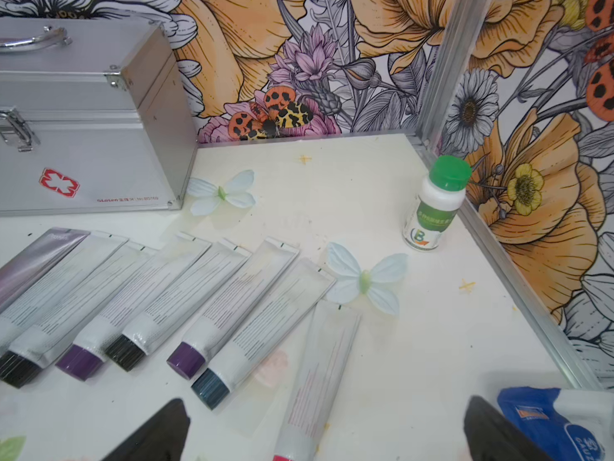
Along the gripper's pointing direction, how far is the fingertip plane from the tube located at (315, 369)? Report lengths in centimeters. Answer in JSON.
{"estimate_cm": 13.2}

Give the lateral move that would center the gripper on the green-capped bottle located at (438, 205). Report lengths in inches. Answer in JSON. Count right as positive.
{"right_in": 5.3}

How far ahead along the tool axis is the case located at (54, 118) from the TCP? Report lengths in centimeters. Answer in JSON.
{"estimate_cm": 25.4}

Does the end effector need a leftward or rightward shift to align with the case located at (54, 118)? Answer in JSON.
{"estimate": "left"}

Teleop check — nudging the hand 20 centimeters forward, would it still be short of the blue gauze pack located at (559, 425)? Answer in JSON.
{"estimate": false}

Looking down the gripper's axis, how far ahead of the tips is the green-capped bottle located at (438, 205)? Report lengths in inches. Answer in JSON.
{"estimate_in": 10.4}

